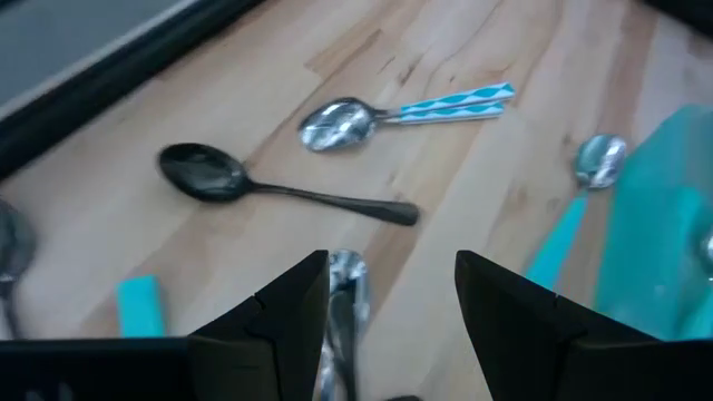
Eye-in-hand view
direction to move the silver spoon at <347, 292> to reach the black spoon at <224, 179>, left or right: left
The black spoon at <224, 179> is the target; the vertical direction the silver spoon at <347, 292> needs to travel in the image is up.
